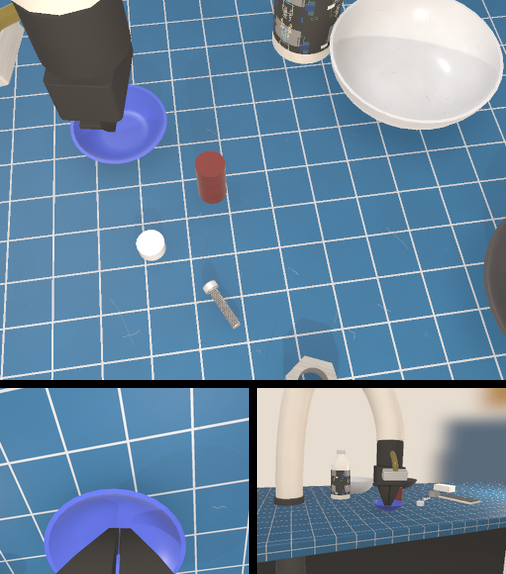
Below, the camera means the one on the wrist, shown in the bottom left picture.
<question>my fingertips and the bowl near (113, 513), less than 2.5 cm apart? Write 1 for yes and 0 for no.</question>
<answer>1</answer>
